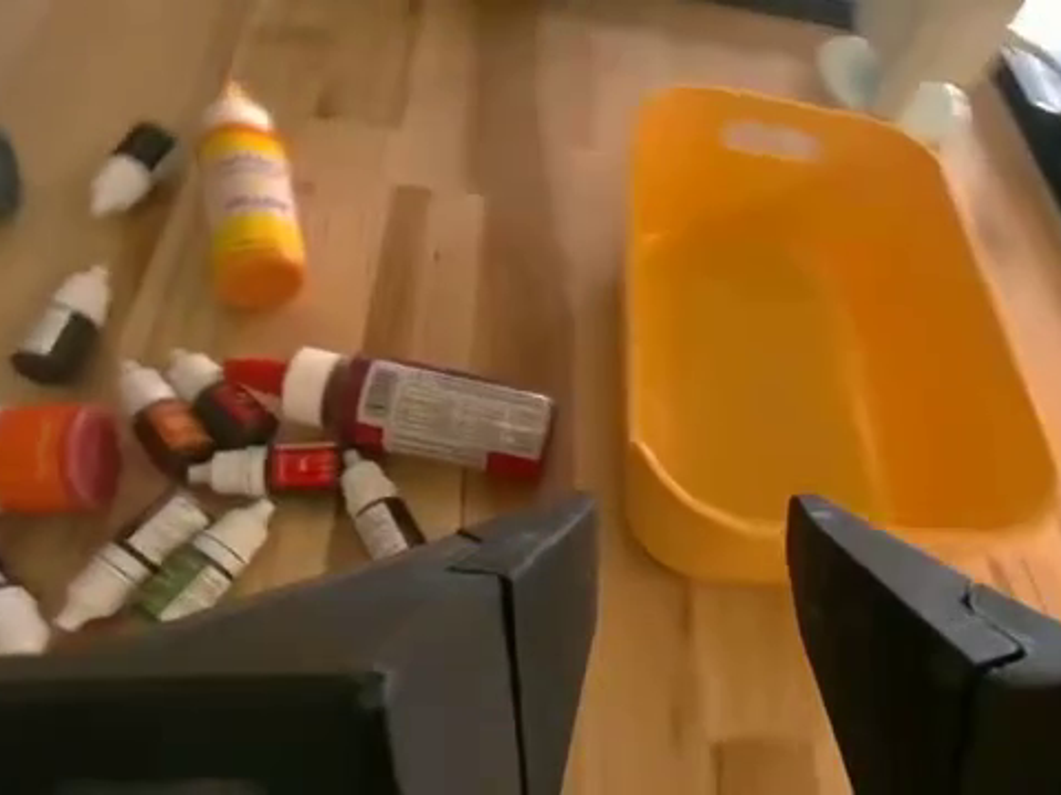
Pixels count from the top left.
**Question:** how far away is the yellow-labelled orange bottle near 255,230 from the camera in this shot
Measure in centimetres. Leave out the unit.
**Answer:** 26.9

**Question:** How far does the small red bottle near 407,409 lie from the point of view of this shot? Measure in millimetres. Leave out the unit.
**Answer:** 249

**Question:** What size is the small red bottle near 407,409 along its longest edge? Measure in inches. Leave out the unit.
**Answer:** 4.7

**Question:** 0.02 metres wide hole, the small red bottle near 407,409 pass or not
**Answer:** Nope.

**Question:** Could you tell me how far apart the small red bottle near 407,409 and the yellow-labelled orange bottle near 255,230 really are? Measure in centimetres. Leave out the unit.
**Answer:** 9.5

